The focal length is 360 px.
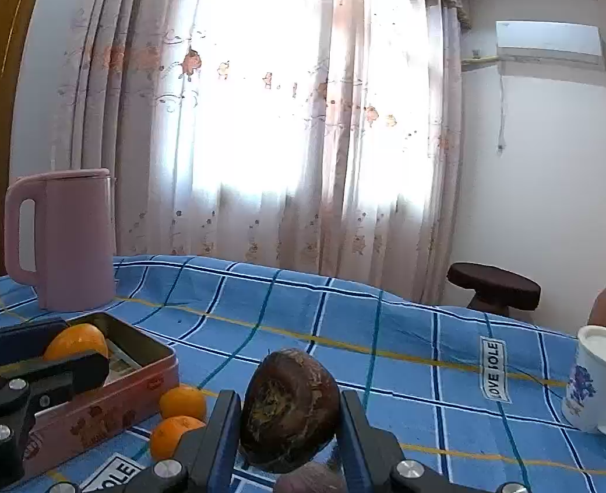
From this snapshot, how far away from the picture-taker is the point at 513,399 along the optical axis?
13.25 inches

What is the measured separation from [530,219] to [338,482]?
2.51m

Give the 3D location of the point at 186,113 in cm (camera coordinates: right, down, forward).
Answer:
(-39.3, -47.5, 114.1)

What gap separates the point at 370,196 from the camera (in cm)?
187.4

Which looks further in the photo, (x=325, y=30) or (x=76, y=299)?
(x=325, y=30)

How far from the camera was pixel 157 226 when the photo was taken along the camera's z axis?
1.15 metres

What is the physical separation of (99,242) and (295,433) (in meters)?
0.51

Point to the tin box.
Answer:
(106,390)

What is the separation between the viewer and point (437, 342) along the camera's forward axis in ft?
1.35

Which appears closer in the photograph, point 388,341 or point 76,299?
point 388,341

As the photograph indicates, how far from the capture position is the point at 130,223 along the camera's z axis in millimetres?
1104

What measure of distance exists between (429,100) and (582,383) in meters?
2.17

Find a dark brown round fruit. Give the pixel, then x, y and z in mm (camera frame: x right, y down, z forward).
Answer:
(290, 416), at (-3, 50, 97)

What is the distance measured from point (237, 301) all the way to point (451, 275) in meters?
1.82

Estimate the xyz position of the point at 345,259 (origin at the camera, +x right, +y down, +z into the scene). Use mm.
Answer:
(215, 66, 1816)

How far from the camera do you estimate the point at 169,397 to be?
0.830 feet

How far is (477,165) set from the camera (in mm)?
2387

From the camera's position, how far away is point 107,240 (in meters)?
0.51

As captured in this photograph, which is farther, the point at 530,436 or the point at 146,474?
the point at 530,436
